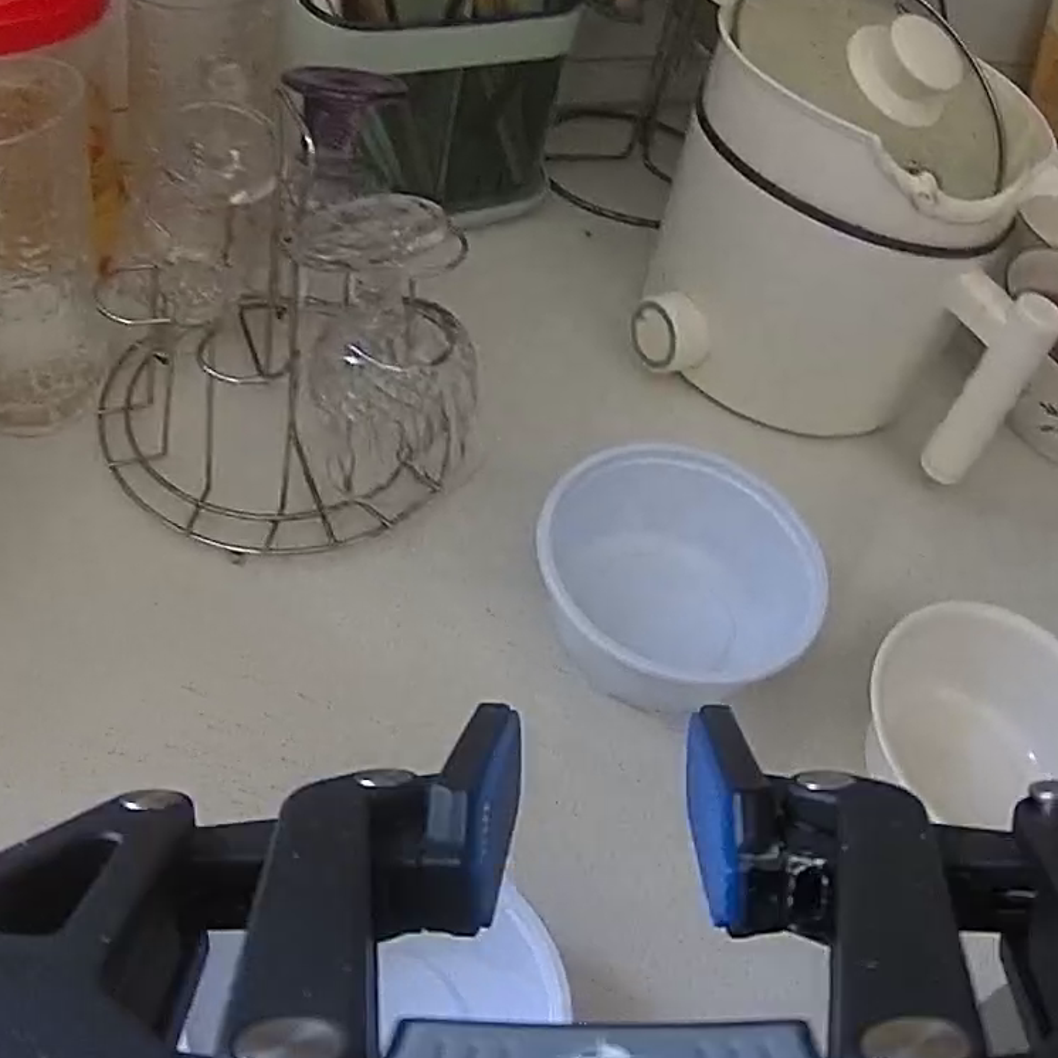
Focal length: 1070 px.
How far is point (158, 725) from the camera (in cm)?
36.5
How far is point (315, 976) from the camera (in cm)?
6.7
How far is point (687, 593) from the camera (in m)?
0.47
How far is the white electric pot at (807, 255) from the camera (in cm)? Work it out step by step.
Physical size ≈ 15.4 cm
Edges: (696, 111), (946, 316)
Apparent size = √((946 - 696)² + (316 - 111)²) = 323 px
Distance = focal length · physical size / apparent size = 1070 · 15.4 / 323 = 51.0 cm
